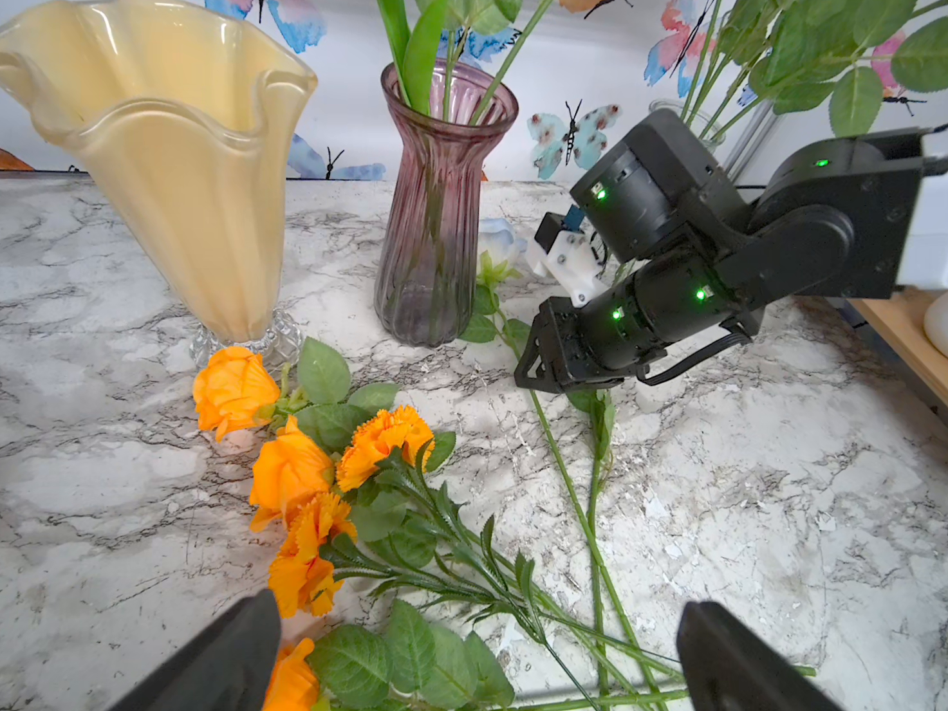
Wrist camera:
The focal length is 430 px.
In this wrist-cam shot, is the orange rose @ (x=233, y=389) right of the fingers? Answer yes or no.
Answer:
No.
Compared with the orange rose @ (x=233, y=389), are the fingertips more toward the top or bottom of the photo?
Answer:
Bottom.
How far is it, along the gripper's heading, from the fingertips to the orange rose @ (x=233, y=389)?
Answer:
22 cm.
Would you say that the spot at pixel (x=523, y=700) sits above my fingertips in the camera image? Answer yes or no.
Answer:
No.
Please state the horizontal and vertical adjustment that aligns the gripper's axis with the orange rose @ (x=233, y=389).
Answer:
Left by 18 cm, down by 7 cm.
